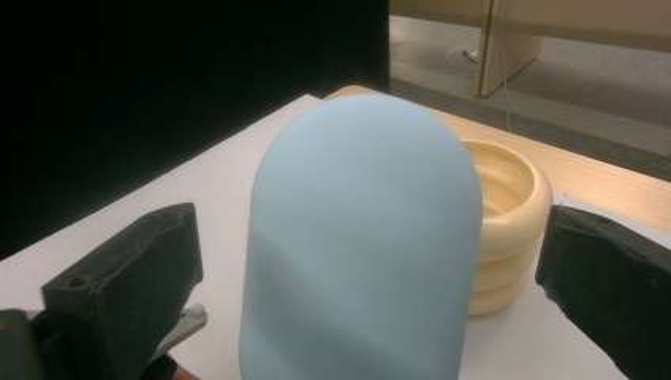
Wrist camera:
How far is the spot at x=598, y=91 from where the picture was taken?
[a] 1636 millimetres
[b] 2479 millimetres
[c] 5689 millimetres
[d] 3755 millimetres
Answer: a
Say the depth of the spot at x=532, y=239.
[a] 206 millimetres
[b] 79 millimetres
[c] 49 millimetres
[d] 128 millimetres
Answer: a
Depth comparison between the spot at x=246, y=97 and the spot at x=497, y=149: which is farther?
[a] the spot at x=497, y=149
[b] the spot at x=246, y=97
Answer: b
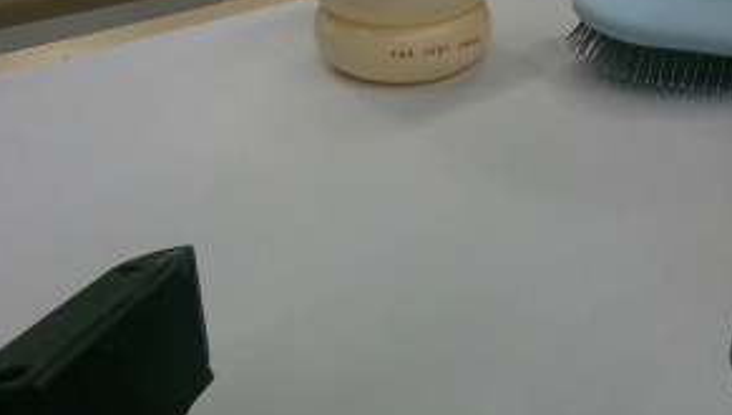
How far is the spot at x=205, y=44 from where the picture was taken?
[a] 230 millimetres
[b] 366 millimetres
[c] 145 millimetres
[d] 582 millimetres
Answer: b
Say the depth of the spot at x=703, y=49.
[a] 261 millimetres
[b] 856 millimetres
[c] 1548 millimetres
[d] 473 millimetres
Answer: a
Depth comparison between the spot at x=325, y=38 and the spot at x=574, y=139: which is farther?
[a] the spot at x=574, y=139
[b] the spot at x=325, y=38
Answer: b
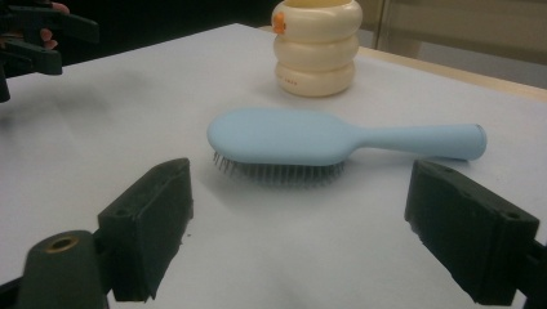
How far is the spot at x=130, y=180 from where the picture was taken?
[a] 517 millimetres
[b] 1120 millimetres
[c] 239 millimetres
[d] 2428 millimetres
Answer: c
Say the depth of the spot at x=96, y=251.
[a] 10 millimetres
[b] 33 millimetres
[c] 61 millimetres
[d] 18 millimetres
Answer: c
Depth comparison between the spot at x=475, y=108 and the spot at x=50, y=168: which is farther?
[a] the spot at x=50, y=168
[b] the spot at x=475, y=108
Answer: b
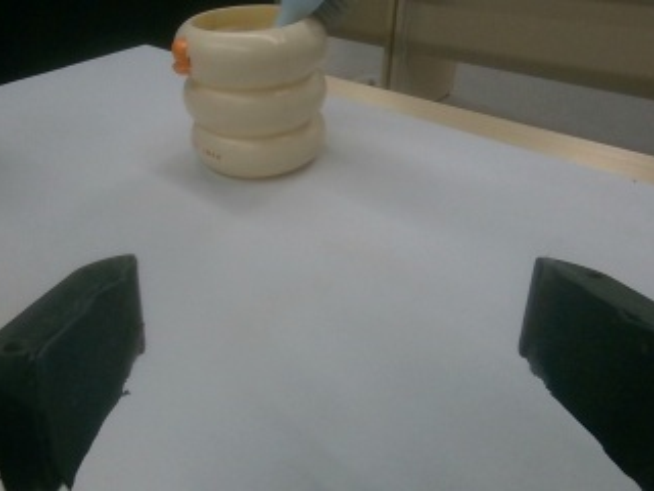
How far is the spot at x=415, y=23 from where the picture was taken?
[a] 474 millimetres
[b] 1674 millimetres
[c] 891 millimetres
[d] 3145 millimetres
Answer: b
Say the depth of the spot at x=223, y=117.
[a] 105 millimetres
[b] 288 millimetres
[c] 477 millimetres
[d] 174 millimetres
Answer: b
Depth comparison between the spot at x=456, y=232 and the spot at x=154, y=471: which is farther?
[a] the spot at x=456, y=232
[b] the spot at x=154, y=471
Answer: a
